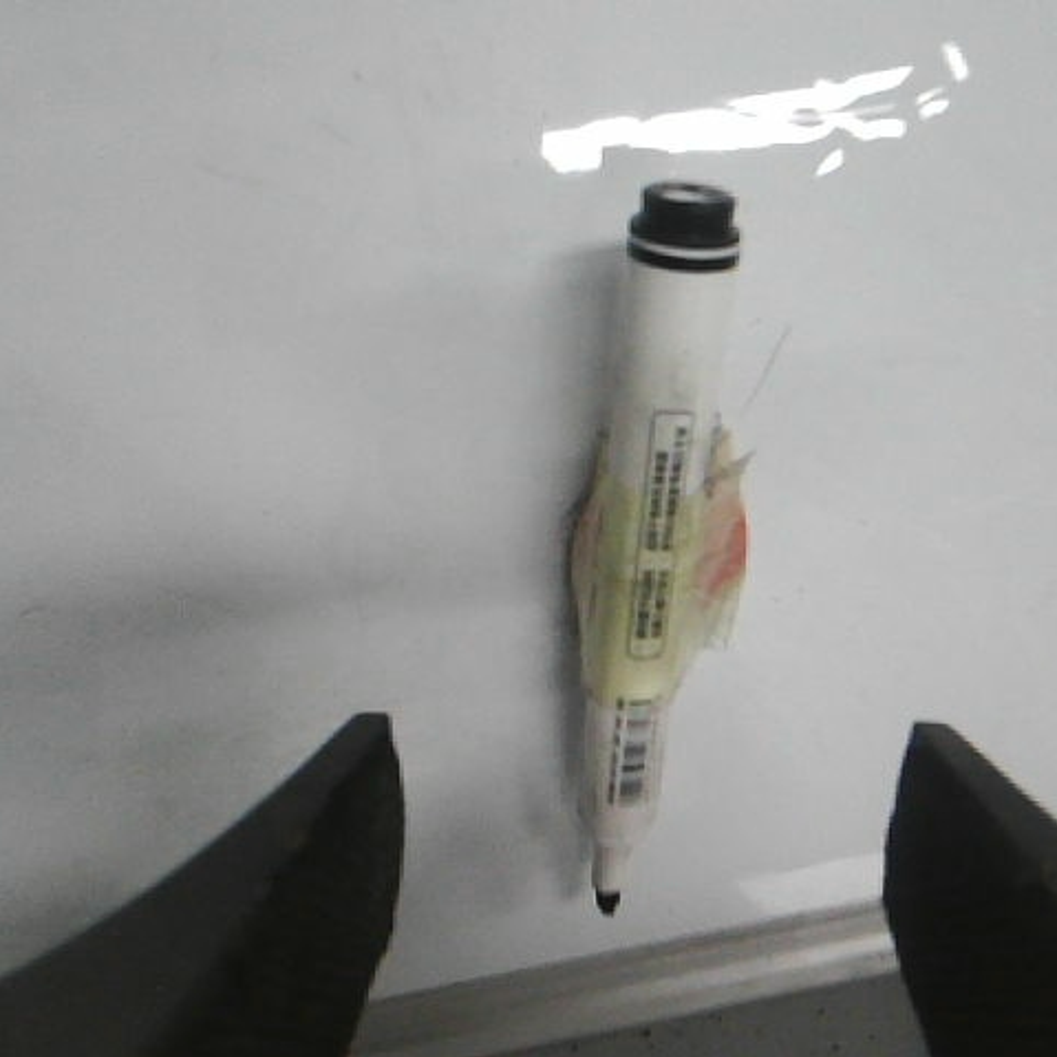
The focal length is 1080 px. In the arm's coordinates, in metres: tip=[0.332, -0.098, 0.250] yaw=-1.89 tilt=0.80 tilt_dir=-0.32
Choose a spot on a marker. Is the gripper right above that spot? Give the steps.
Marker: at (638, 552)
Where the gripper would land: (628, 886)
Offset right in the image ≈ -0.001 m
Offset up in the image ≈ 0.041 m
Image right, in the arm's axes = (cos(yaw), sin(yaw)) = (cos(-1.89), sin(-1.89)) = (-0.314, -0.949)
Image up, in the arm's axes = (-sin(yaw), cos(yaw)) = (0.949, -0.314)
Move = offset right × image right + offset up × image up = -0.001 × (-0.314, -0.949) + 0.041 × (0.949, -0.314) = (0.039, -0.012) m
Goal = tip + move = (0.332, -0.098) + (0.039, -0.012) = (0.371, -0.110) m
Length of the move = √(0.039² + (-0.012)²) = 0.041 m
Lined up (within 0.02 m)? 0.041 ≥ 0.02, so no
